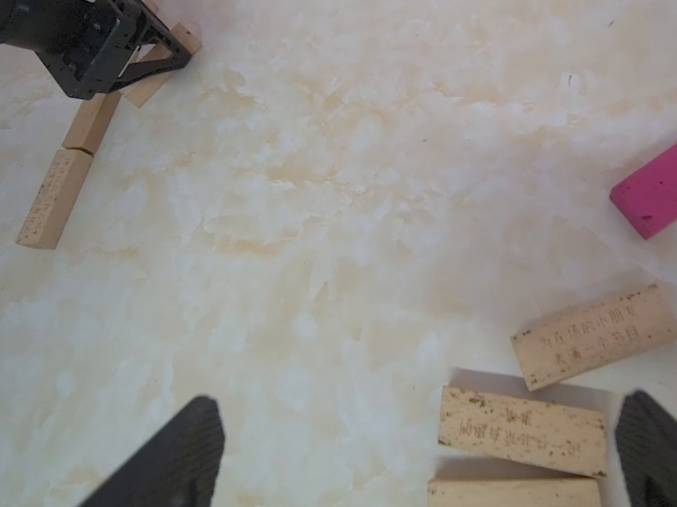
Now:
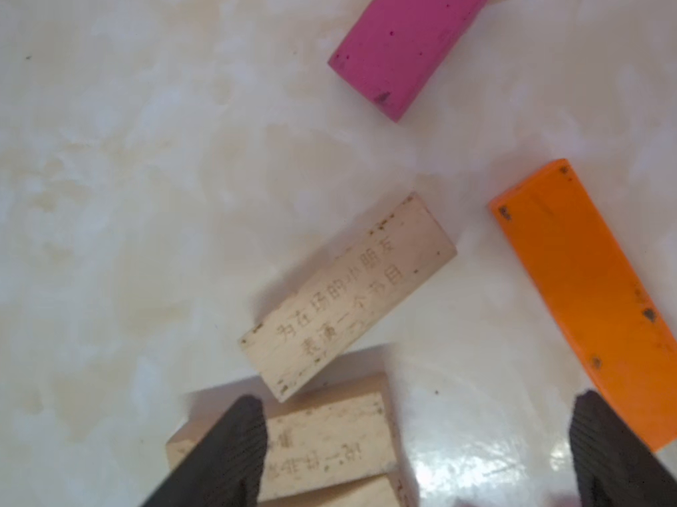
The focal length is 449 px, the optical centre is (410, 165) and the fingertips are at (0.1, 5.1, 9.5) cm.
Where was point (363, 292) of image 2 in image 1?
[606, 336]
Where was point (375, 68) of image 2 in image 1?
[644, 200]
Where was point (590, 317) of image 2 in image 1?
out of view
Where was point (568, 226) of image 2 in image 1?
out of view
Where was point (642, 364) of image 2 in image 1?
out of view
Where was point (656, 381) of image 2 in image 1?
out of view
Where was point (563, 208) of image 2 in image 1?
out of view
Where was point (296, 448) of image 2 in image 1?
[532, 428]
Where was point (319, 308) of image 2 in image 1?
[572, 336]
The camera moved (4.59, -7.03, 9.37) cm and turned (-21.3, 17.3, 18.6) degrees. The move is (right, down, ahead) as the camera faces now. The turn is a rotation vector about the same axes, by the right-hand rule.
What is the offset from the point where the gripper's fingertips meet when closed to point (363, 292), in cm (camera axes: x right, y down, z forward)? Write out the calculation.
In image 1: (606, 336)
Lens distortion: small
Without the rotation = (606, 336) rotated by (21.3, -17.3, -18.6) degrees = (468, 115)
Disparity in y = 115 - 292 = -177 px
Pixels from centre = 115 - 165 = -50 px
Depth = (focal length * move down - pixels from centre * move ahead) / disparity = (449 * (-7.03) - (-50) * 9.37) / (-177) = (-3156.47 - (-468.5)) / (-177) = -2687.97 / (-177) = 15.2 cm
Right of the camera ~ -1.6 cm
Down from the camera ~ 4.0 cm
Offset = (right, down, depth) - fingertips = (-1.6, 4.0, 15.2) - (0.1, 5.1, 9.5) = (-1.7, -1.1, 5.7) cm
Would closing now pinch that exact spot? no
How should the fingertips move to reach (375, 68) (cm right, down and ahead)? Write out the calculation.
In image 1: (644, 200)
Lens distortion: small
Without the rotation = (644, 200) rotated by (21.3, -17.3, -18.6) degrees = (474, -18)
Disparity in x = 474 - 375 = 99 px
Pixels from centre = 474 - 410 = 64 px
Depth = (focal length * move right - pixels from centre * move ahead) / disparity = (449 * 4.59 - 64 * 9.37) / 99 = (2060.91 - 599.68) / 99 = 1461.23 / 99 = 14.8 cm
Right of the camera ~ -1.1 cm
Down from the camera ~ -2.9 cm
Offset = (right, down, depth) - fingertips = (-1.1, -2.9, 14.8) - (0.1, 5.1, 9.5) = (-1.2, -8.0, 5.3) cm
Would closing now pinch that exact spot? no
